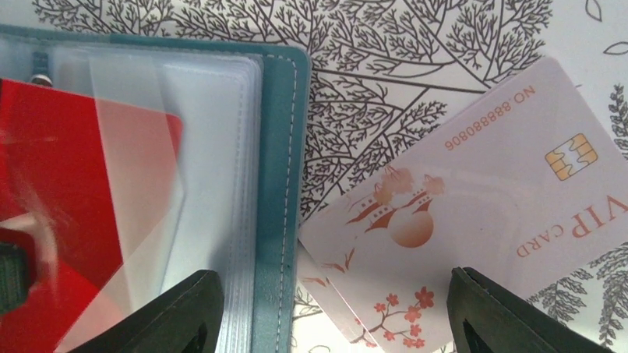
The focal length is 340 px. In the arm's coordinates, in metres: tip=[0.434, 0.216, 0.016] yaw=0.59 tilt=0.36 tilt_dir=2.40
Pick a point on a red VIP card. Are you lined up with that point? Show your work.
Red VIP card: pixel (74, 136)
Where the gripper would land: (340, 279)
Offset right in the image ≈ -0.066 m
Offset up in the image ≈ 0.044 m
Image right, in the arm's axes = (cos(yaw), sin(yaw)) = (cos(0.59), sin(0.59)) = (0.831, 0.556)
Image up, in the arm's axes = (-sin(yaw), cos(yaw)) = (-0.556, 0.831)
Move = offset right * image right + offset up * image up = -0.066 * (0.831, 0.556) + 0.044 * (-0.556, 0.831) = (-0.079, 0.000) m
Goal = tip + move = (0.434, 0.216) + (-0.079, 0.000) = (0.355, 0.216) m
Distance to move = sqrt((-0.079)^2 + 0.000^2) = 0.079 m
Lined up (within 0.02 m)? 0.079 >= 0.02, so no
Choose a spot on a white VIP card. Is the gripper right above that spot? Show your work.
White VIP card: pixel (513, 196)
Where the gripper would land: (340, 279)
Offset right in the image ≈ 0.050 m
Offset up in the image ≈ 0.026 m
Image right, in the arm's axes = (cos(yaw), sin(yaw)) = (cos(0.59), sin(0.59)) = (0.831, 0.556)
Image up, in the arm's axes = (-sin(yaw), cos(yaw)) = (-0.556, 0.831)
Move = offset right * image right + offset up * image up = 0.050 * (0.831, 0.556) + 0.026 * (-0.556, 0.831) = (0.027, 0.049) m
Goal = tip + move = (0.434, 0.216) + (0.027, 0.049) = (0.461, 0.265) m
Distance to move = sqrt(0.027^2 + 0.049^2) = 0.056 m
Lined up (within 0.02 m)? 0.056 >= 0.02, so no
